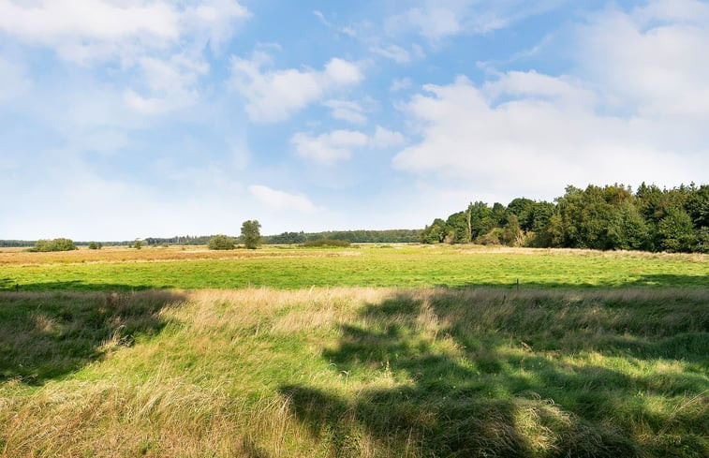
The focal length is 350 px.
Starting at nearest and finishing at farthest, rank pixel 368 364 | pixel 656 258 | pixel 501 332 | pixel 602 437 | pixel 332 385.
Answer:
pixel 602 437 < pixel 332 385 < pixel 368 364 < pixel 501 332 < pixel 656 258

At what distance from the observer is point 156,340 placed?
10008 millimetres

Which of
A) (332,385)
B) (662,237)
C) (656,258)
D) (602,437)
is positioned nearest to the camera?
(602,437)

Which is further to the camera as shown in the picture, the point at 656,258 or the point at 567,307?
the point at 656,258

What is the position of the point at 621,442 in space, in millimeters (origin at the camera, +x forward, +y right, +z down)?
(4535, 3453, 2762)

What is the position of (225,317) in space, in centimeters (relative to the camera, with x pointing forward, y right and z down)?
(1131, -417, 284)

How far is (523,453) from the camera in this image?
440 cm

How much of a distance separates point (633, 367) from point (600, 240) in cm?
8160

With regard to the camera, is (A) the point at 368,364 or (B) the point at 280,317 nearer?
(A) the point at 368,364

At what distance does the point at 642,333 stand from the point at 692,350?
1819 millimetres

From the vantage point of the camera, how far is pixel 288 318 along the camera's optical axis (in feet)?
36.6

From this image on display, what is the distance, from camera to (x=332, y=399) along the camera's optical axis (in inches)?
218

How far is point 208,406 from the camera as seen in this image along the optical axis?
515 cm

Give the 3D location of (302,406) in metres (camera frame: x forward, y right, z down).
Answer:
(5.33, -0.78, 2.71)

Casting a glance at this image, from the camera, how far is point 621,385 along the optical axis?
6.44 metres

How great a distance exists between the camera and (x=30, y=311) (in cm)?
1195

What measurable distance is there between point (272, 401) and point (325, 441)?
1.26 meters

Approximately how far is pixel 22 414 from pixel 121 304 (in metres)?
8.67

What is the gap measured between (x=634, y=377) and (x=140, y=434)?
27.4 ft

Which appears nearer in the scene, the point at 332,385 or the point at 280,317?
the point at 332,385

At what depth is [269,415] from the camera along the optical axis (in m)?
5.00

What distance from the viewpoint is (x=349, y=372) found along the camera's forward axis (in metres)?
7.37

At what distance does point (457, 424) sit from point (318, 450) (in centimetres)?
187
